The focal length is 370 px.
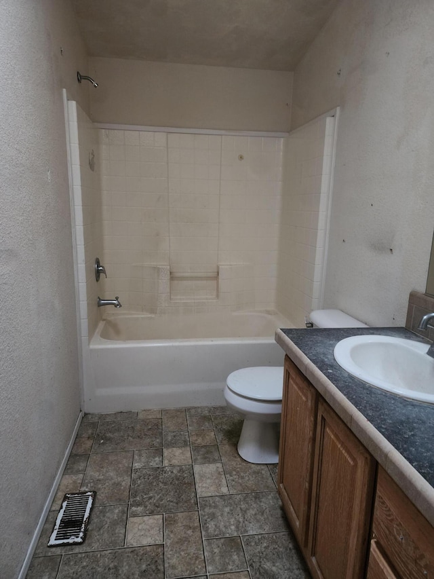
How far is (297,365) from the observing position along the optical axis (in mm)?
1354

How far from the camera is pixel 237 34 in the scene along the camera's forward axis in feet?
8.51

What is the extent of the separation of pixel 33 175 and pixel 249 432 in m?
1.66

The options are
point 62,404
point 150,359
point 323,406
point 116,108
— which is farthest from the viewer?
point 116,108

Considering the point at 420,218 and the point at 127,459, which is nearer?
the point at 420,218

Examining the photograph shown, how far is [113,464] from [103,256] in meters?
1.78

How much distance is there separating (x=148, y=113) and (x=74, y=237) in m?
1.39

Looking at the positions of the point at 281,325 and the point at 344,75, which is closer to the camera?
the point at 344,75

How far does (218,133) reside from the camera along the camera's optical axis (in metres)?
3.17

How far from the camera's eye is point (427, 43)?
1520mm

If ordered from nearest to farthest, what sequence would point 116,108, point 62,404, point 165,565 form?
1. point 165,565
2. point 62,404
3. point 116,108

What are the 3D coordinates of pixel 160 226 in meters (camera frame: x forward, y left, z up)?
(3.27, 0.50, 0.55)

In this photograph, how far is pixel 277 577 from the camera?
141cm

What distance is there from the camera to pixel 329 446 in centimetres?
114

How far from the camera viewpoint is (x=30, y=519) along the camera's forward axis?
147 centimetres

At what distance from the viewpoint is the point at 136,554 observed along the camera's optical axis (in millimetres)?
1494

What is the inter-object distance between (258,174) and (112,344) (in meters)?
1.93

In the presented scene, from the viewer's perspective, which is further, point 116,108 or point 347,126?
point 116,108

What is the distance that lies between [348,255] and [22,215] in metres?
1.71

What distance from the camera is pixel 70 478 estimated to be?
6.20 feet

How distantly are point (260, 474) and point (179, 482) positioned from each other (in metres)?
0.42

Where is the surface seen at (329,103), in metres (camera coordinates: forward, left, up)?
(2.42, -0.73, 1.20)

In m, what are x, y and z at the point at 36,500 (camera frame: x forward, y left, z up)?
(1.53, 0.74, -0.87)
